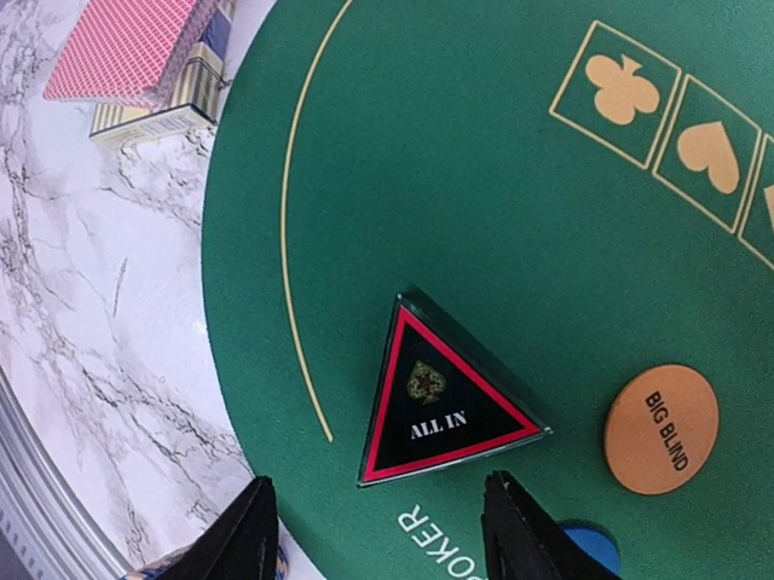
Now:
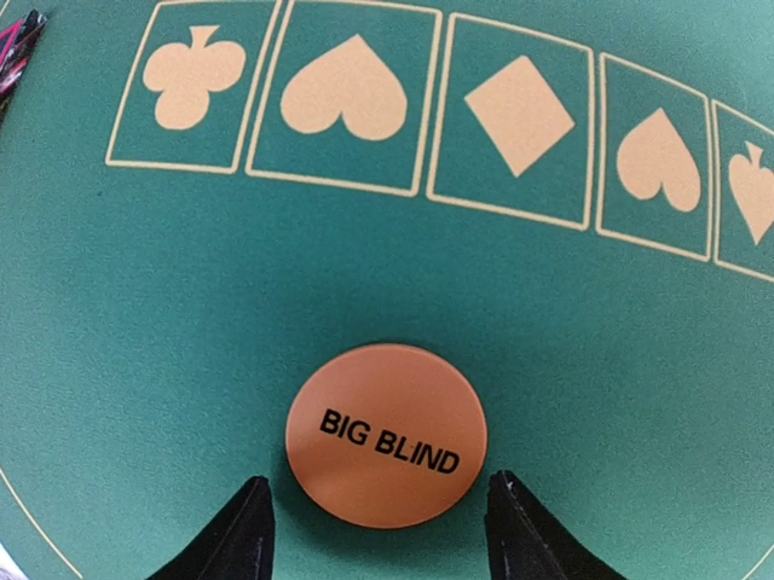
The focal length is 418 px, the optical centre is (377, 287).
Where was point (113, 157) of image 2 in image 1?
[555, 111]
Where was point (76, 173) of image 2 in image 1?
[518, 105]
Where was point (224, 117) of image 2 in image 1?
[643, 130]
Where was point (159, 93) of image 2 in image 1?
[598, 88]
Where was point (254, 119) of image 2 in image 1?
[661, 142]
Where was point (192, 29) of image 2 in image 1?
[623, 57]
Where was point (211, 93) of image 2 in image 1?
[636, 109]
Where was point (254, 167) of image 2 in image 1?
[658, 172]
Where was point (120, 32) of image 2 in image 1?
[563, 22]
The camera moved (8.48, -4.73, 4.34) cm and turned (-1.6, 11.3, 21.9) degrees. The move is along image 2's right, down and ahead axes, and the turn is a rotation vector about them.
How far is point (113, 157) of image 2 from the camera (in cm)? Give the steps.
Match in image 1: (555, 111)
Lens distortion: too large to triangulate
Depth ≈ 9.8 cm
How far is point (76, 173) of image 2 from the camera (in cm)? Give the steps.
Match in image 1: (518, 105)
Lens distortion: too large to triangulate
Depth ≈ 9.9 cm
